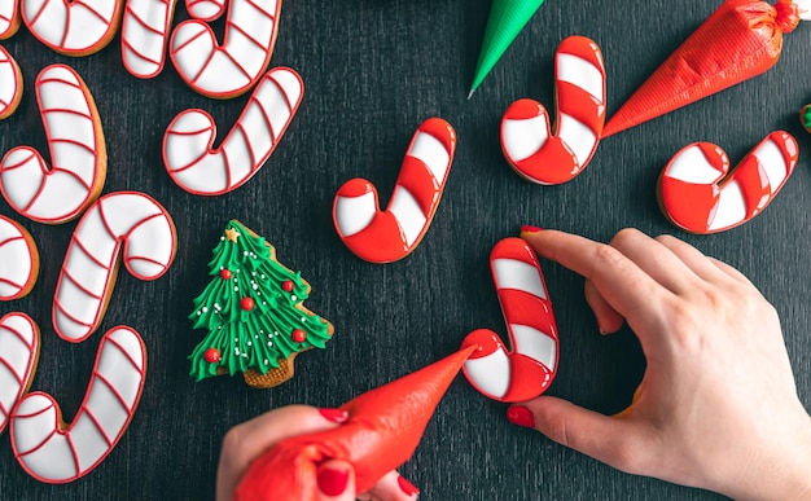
Q1. Tell me the distance from the camera to the christmas tree cookie at (253, 313).
A1. 43.2 centimetres.

Q2. What is the Euclidean distance between the spot at (790, 62) and the candy cane cookie at (520, 328)?
A2. 20.0 centimetres.

Q3. Distance of the candy cane cookie at (520, 328) from the lens?
A3. 43.5 centimetres.

Q4. Determine whether the spot at (97, 223) is located at a distance greater than 20 centimetres from the camera.
A4. Yep.

